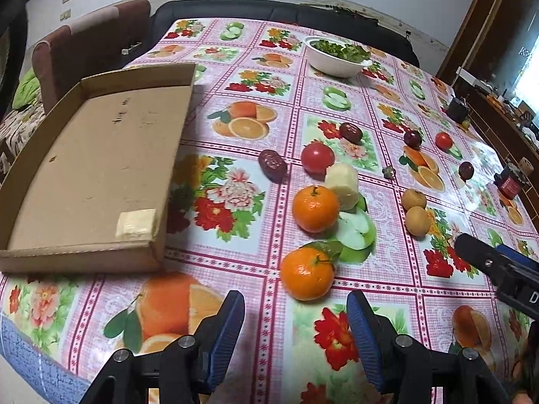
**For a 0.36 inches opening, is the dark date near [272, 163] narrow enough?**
no

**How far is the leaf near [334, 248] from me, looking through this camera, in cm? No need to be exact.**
Approximately 15 centimetres.

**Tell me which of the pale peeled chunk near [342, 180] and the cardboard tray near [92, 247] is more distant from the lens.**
Looks like the pale peeled chunk.

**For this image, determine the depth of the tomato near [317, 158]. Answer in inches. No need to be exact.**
Depth: 8 inches.

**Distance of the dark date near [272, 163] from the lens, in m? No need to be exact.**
Roughly 0.20 metres.

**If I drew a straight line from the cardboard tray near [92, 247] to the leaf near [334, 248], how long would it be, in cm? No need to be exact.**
Best guess: 15 centimetres.

